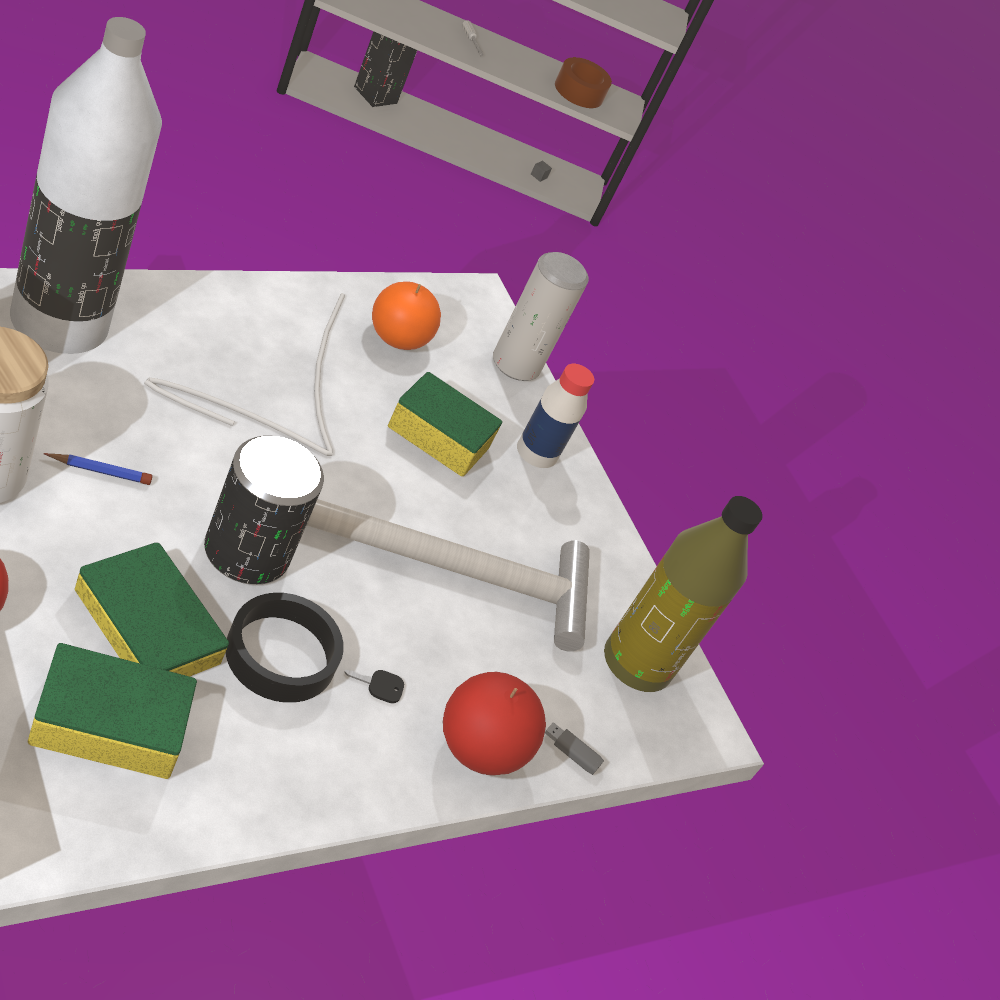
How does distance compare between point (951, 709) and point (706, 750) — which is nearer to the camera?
point (706, 750)

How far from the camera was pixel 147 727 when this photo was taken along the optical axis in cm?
114.6

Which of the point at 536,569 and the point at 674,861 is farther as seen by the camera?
the point at 674,861

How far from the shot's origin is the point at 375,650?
1.319 meters

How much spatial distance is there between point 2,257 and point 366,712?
1.793 metres

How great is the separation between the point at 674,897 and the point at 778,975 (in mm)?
189

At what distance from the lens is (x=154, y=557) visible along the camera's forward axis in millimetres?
1264

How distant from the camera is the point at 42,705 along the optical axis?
1.127 meters

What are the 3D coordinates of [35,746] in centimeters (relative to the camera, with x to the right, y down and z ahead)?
(-33.4, 17.8, 114.5)

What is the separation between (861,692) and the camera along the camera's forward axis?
2836 millimetres

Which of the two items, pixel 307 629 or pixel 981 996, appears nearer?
pixel 307 629

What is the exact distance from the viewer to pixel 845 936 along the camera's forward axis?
2.460 meters

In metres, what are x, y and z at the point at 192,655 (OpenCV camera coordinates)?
(-0.235, 0.119, 1.214)

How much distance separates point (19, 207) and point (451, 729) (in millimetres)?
1975

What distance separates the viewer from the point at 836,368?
3.492 m

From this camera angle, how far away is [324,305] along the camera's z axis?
158.8 centimetres

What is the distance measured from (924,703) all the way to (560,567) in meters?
1.631
